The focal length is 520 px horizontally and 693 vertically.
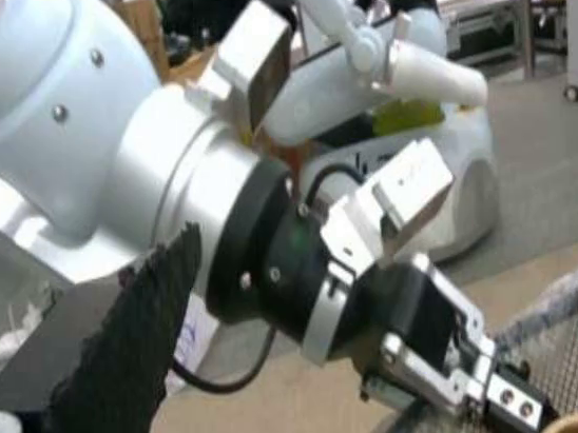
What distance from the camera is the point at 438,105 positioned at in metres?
1.410

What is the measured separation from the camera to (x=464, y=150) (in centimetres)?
127.8

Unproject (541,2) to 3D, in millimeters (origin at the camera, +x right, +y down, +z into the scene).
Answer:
(1514, -969, 2915)

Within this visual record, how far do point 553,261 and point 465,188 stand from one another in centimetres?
25.6

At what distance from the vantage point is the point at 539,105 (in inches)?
86.43

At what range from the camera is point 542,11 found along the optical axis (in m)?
2.845

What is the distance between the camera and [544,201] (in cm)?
144.6

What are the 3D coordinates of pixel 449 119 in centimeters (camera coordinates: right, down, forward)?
(45.2, -20.5, 139.4)

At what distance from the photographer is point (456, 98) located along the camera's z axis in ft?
4.016

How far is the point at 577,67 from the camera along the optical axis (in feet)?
6.551

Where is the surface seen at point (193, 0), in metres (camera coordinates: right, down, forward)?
(-0.463, -0.816, 2.734)

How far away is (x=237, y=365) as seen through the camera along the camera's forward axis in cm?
120.7

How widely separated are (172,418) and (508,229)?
941mm

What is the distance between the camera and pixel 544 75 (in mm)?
2556
